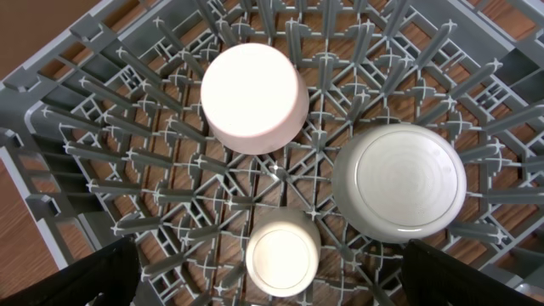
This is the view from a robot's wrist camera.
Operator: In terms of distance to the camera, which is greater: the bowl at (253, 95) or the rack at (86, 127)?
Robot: the rack
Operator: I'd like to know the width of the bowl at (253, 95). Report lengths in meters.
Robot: 0.099 meters
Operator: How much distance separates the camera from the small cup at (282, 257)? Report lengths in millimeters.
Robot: 215 millimeters
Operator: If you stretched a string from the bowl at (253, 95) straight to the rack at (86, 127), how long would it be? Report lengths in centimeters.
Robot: 24.0 centimeters
